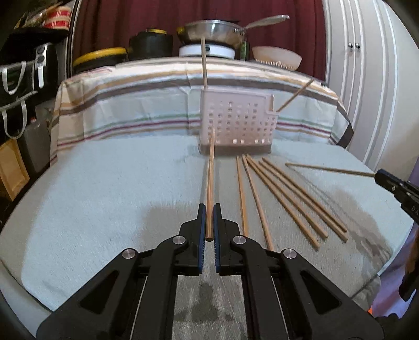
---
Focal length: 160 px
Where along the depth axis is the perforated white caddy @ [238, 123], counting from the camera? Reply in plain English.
Close to 0.337 meters.
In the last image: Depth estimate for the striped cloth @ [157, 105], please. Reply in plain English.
I'd say 0.496 meters.
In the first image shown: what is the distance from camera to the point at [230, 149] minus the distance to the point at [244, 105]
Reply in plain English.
Close to 0.051 meters.
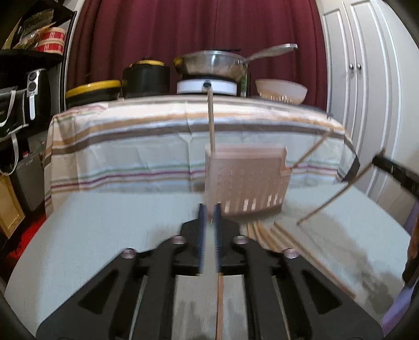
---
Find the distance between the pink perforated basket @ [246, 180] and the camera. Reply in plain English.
Looks like 0.291 meters.
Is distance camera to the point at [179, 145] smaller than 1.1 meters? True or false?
True
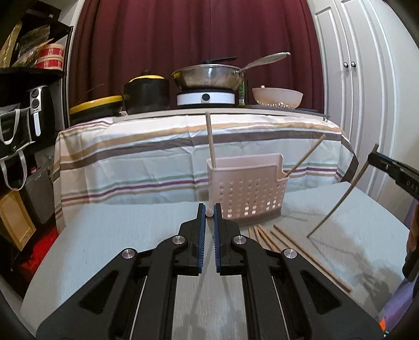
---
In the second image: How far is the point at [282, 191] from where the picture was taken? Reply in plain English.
Close to 0.329 meters.
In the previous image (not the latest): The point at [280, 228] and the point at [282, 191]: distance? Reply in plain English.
About 0.081 meters, straight-line.
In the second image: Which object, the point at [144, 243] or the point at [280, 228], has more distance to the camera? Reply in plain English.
The point at [280, 228], it's more distant.
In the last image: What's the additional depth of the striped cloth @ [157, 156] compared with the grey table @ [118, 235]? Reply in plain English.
Approximately 0.186 meters.
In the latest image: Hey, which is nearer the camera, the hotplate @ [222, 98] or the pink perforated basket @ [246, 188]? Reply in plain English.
Looks like the pink perforated basket.
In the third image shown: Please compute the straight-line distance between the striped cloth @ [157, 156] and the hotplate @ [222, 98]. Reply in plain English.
About 0.329 meters, straight-line.
